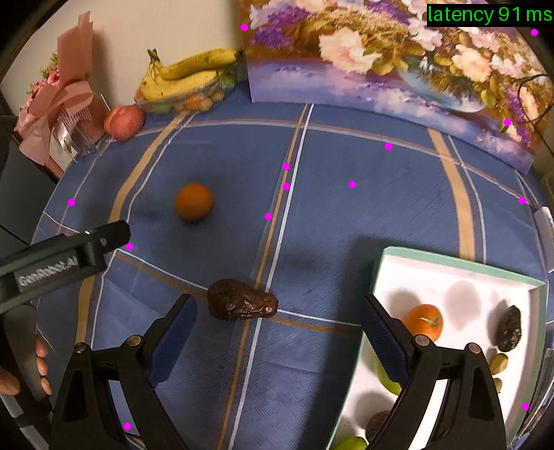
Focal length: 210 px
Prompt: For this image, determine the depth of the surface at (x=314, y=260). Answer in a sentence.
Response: The z-distance from the camera to the surface at (x=314, y=260) is 179 mm.

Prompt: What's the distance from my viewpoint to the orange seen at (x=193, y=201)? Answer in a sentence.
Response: The distance from the camera to the orange seen at (x=193, y=201) is 191 mm.

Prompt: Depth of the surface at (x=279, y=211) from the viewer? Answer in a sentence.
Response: The surface at (x=279, y=211) appears at a camera distance of 201 mm.

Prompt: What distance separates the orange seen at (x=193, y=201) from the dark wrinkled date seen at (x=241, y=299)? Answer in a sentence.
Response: The distance from the orange seen at (x=193, y=201) to the dark wrinkled date seen at (x=241, y=299) is 105 mm.

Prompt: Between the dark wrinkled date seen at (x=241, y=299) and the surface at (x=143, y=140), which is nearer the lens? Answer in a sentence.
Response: Depth-wise, of the surface at (x=143, y=140) and the dark wrinkled date seen at (x=241, y=299), the nearer is the dark wrinkled date seen at (x=241, y=299).

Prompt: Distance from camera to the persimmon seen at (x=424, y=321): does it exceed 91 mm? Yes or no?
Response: yes

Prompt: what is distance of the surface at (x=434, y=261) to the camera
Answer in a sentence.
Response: The range from the camera to the surface at (x=434, y=261) is 143 mm.

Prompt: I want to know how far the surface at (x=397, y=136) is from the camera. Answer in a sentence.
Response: Relative to the camera, the surface at (x=397, y=136) sits at a depth of 231 mm.

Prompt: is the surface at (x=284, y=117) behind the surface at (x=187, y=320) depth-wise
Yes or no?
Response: yes

